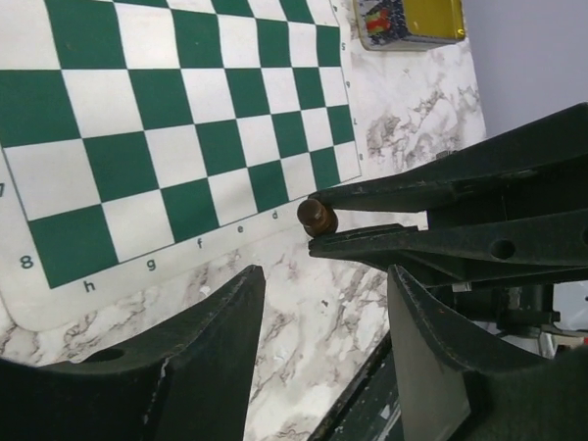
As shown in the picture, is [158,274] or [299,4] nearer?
[158,274]

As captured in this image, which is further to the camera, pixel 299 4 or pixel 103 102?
pixel 299 4

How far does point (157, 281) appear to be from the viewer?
280 mm

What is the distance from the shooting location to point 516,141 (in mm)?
165

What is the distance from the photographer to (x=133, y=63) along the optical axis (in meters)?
0.272

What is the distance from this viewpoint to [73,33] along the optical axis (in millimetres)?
248

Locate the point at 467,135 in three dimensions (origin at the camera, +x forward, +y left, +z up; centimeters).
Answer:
(66.6, -28.5, 13.9)

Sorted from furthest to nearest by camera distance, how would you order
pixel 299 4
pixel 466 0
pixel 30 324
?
1. pixel 466 0
2. pixel 299 4
3. pixel 30 324

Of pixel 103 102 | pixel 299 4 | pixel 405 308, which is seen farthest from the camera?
pixel 299 4

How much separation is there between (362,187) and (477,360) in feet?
0.403

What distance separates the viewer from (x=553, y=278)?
0.589 ft

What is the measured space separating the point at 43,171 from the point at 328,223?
157 mm

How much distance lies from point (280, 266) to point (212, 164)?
0.103 m

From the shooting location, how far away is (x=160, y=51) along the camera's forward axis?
0.284m

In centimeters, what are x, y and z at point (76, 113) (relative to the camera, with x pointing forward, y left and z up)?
(24.9, 11.8, 5.9)

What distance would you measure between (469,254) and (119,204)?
201 mm

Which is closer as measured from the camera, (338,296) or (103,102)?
(103,102)

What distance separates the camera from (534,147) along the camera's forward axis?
161 millimetres

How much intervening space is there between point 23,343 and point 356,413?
1.026 feet

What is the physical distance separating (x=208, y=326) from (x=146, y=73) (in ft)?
0.755

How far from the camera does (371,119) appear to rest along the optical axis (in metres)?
0.462

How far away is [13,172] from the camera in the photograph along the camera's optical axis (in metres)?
0.227

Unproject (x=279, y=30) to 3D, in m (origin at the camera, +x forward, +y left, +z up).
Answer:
(0.360, 0.011, 0.159)
